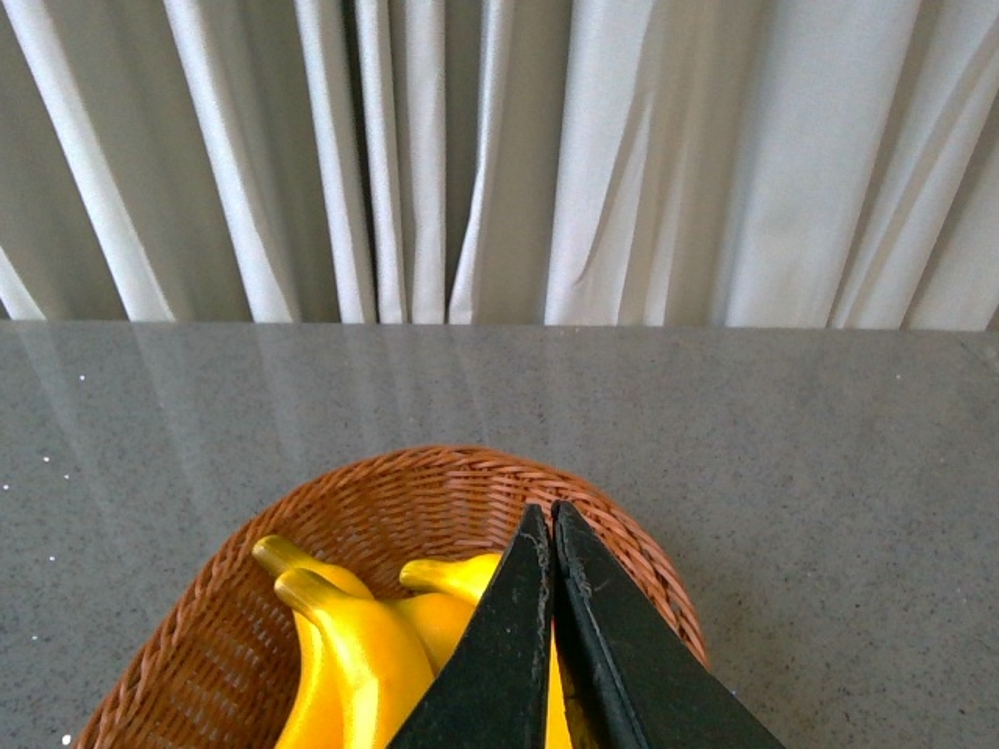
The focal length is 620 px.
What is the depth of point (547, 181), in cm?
57.0
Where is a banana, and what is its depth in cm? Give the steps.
Location: (380, 671)
Opposite edges: (321, 665), (410, 626)
Size in the image = √((410 − 321)² + (665 − 626)²) = 97 px
Actual size ≈ 3.9 cm
Distance = focal length × actual size ÷ size in the image = 620 × 3.9 ÷ 97 = 24.9 cm
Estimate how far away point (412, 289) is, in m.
0.63
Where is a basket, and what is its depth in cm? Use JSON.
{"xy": [213, 679], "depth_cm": 28.8}
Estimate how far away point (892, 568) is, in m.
0.38
